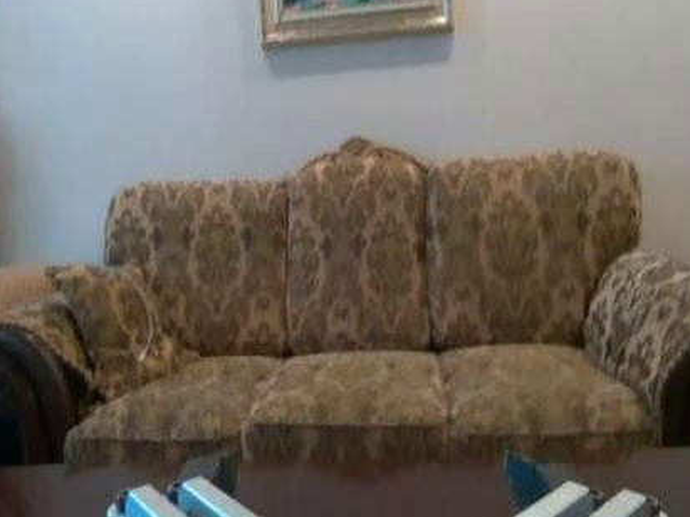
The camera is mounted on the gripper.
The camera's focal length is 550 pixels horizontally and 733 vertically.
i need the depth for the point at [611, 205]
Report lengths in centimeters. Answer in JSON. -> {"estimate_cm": 188.8}
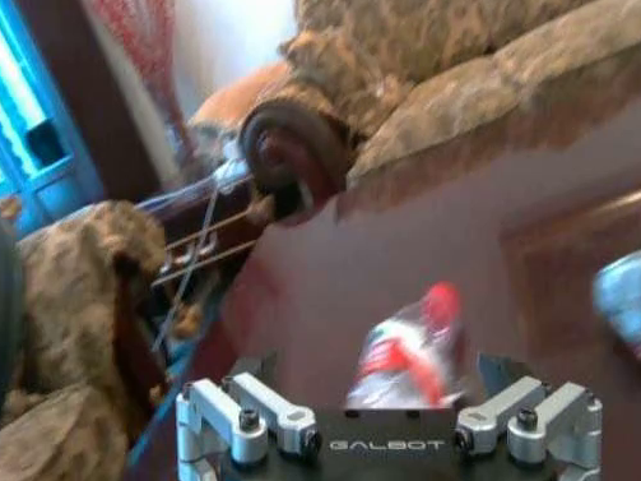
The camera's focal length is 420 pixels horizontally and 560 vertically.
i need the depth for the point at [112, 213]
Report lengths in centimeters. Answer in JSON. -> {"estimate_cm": 102.7}
